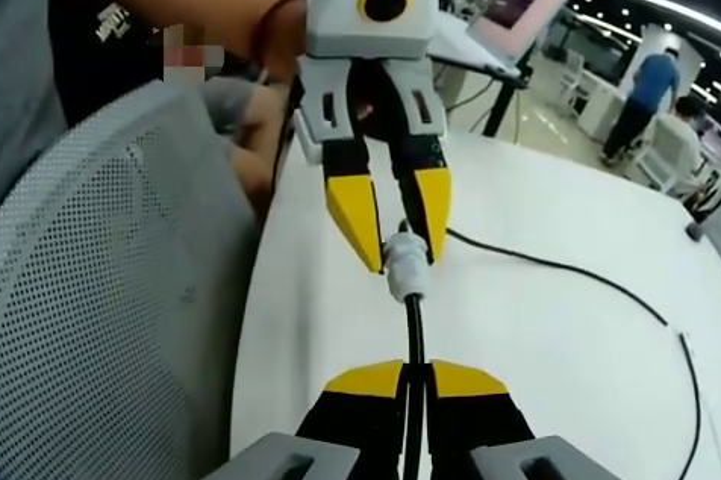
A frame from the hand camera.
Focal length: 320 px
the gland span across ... 21 millimetres.
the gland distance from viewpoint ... 153 millimetres.
